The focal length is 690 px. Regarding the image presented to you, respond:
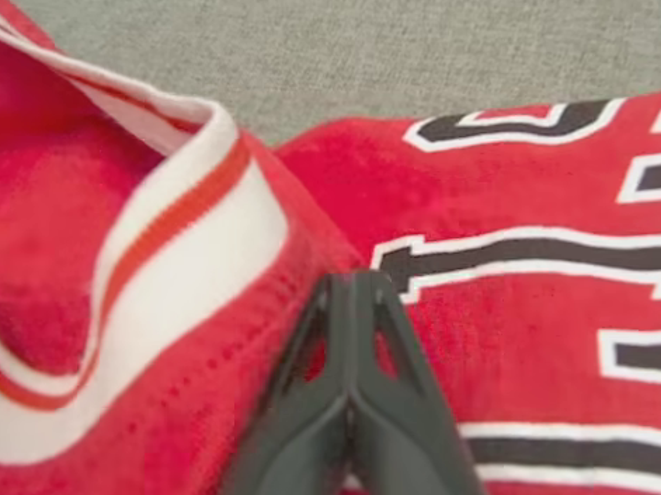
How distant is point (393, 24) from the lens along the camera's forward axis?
0.192 metres

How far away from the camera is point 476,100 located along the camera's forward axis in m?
0.171

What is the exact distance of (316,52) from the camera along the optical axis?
7.55 inches

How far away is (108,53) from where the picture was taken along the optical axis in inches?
8.33

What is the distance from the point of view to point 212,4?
215 mm

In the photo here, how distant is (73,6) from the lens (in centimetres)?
23.2

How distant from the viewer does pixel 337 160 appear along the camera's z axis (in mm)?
151

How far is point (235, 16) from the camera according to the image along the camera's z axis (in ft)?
0.684

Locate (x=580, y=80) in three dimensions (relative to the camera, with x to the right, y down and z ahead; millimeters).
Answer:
(61, -41, 168)

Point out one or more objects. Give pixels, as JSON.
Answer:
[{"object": "jersey", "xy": [647, 295]}]
